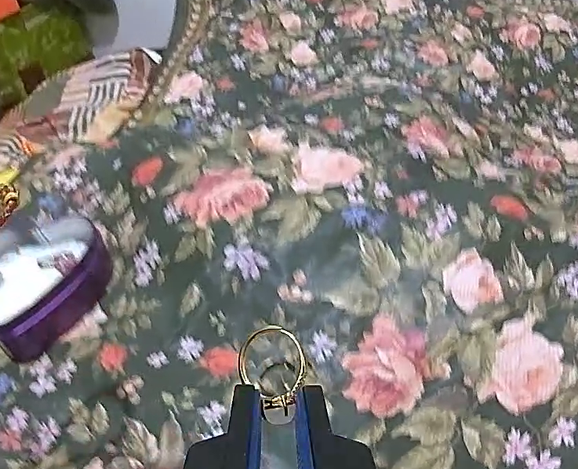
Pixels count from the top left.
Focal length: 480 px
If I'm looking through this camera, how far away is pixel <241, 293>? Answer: Looks like 27.1 cm.
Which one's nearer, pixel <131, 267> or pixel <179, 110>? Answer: Should be pixel <131, 267>.
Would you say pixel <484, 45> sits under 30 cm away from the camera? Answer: No
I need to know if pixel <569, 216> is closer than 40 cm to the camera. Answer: Yes
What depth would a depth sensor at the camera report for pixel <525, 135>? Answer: Roughly 53.9 cm from the viewpoint.
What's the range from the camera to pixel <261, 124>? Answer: It's about 38.3 cm away.
